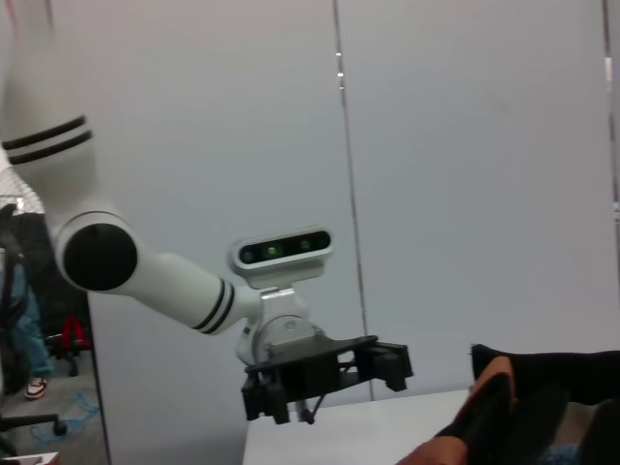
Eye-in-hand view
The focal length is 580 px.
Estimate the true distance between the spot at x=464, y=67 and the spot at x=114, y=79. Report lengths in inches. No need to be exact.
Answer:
20 in.
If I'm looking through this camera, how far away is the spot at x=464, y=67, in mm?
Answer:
871 mm.
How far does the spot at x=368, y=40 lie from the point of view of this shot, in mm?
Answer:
859 mm.
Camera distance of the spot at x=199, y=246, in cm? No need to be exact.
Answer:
86 cm.
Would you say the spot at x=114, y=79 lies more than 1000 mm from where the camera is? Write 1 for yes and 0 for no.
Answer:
0
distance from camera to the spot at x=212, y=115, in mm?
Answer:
849 mm.
